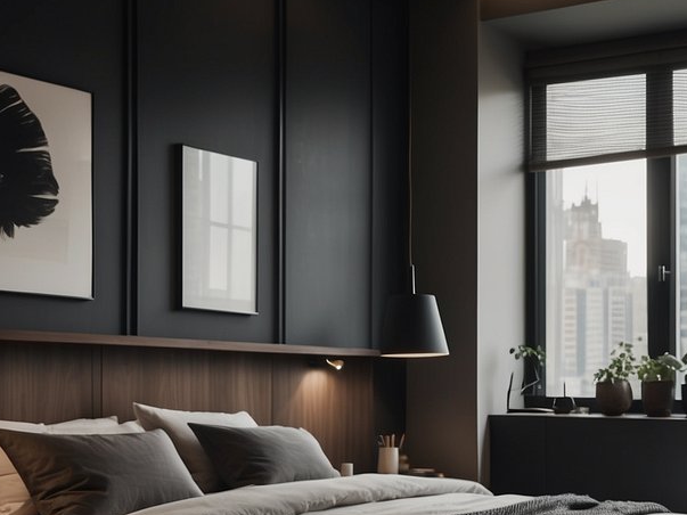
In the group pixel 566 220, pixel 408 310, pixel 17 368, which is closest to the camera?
pixel 17 368

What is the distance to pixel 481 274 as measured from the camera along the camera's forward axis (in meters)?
6.58

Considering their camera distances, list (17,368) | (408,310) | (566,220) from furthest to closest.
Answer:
(566,220), (408,310), (17,368)

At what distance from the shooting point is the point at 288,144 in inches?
237

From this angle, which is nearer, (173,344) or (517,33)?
(173,344)

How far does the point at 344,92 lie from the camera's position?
21.0 ft

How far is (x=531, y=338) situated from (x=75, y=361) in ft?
9.70

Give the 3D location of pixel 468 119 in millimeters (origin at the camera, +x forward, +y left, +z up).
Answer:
(6651, -665, 733)

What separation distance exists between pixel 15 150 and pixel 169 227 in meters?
0.84

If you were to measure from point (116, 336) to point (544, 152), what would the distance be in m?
3.07

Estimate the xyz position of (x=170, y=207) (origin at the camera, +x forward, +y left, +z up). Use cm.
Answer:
(539, 72, 21)

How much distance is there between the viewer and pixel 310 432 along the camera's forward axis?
5980mm

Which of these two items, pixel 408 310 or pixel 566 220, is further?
pixel 566 220

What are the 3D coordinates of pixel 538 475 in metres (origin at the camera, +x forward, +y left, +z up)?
(6.46, -1.02, -1.15)

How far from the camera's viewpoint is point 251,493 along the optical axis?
4.22 metres

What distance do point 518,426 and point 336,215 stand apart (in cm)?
147

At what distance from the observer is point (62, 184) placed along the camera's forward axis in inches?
192

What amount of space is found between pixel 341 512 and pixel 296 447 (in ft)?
2.37

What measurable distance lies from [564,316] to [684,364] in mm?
874

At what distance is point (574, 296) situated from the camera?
697 cm

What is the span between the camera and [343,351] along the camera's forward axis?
6.05m

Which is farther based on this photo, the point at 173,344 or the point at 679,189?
the point at 679,189

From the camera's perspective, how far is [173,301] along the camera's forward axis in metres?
5.34
